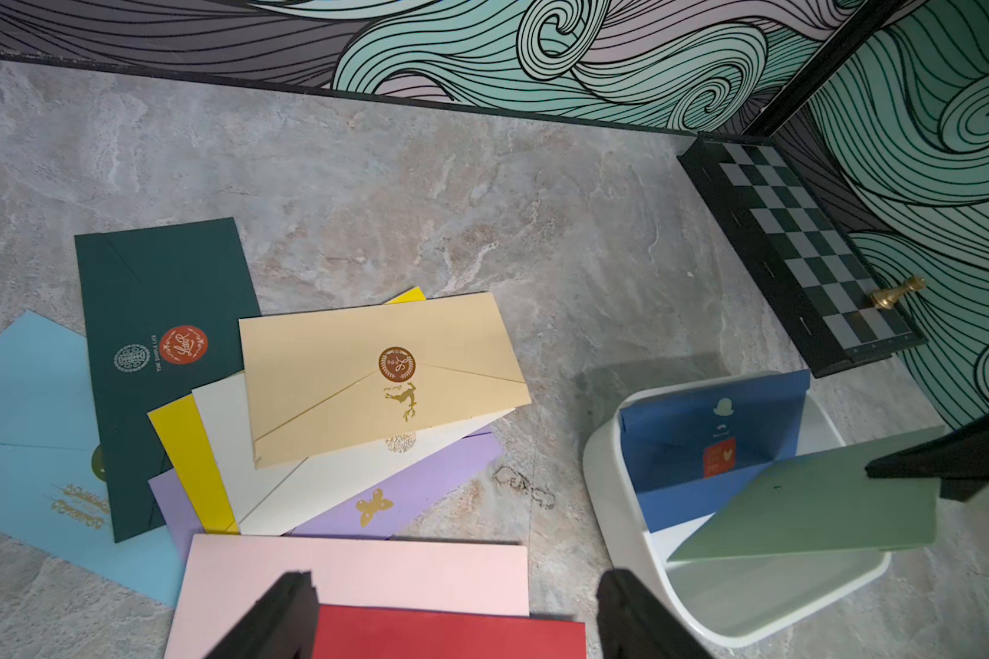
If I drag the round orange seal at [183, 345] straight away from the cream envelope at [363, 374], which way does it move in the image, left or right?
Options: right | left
left
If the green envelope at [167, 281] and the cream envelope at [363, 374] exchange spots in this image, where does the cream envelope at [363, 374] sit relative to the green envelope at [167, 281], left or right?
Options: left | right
left
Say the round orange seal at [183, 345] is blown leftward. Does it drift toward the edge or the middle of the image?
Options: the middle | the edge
the edge
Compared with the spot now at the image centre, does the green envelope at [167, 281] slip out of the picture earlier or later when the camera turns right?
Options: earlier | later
earlier
